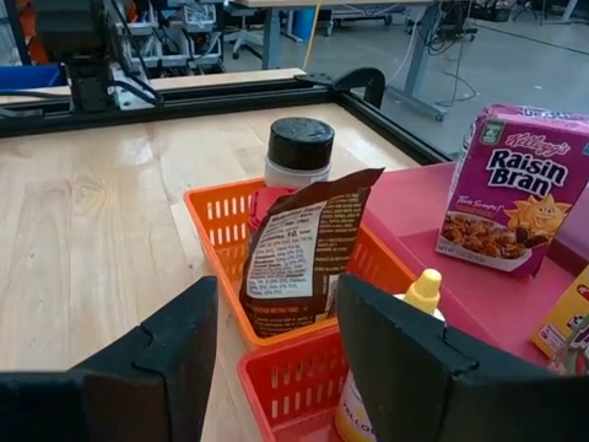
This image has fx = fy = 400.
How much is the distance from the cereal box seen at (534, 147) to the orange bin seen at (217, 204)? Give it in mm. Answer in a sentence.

The orange bin seen at (217, 204) lies at a distance from the cereal box seen at (534, 147) of about 226 mm.

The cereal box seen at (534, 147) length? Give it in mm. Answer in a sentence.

The longest side of the cereal box seen at (534, 147) is approximately 122 mm.

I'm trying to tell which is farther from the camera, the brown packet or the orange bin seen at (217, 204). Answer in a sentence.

Seen from the camera, of the brown packet and the orange bin seen at (217, 204) the further one is the orange bin.

